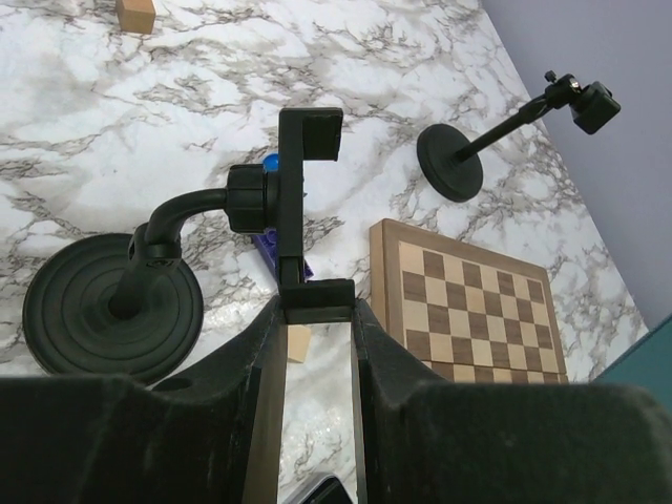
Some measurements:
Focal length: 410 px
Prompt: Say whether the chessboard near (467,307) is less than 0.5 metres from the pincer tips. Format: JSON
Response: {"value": true}

